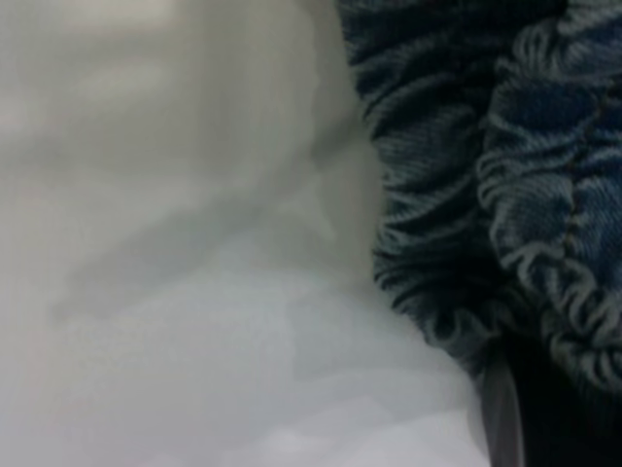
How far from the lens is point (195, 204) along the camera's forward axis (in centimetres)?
10.6

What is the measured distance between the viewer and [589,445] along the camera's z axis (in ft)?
0.287

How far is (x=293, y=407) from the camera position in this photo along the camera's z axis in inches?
4.90

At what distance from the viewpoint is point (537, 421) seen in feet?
0.304

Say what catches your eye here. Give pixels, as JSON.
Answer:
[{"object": "gathered waistband", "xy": [487, 176]}]

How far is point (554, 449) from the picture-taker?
8.6cm

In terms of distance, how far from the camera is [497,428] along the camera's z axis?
117 millimetres
